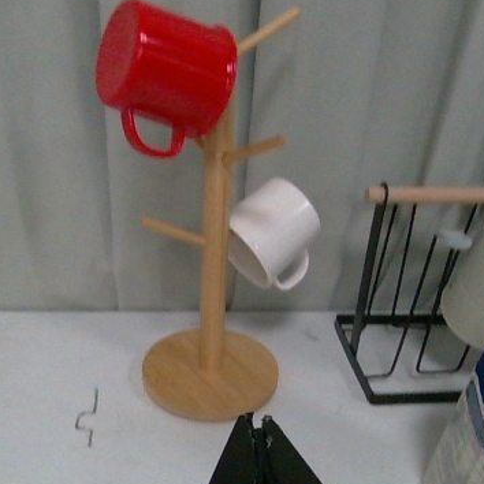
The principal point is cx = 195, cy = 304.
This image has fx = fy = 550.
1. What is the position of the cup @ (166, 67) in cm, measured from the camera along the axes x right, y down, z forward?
(-1.8, -14.2, 32.5)
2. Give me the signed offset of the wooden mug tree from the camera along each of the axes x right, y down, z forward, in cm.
(1.3, 6.2, 49.9)
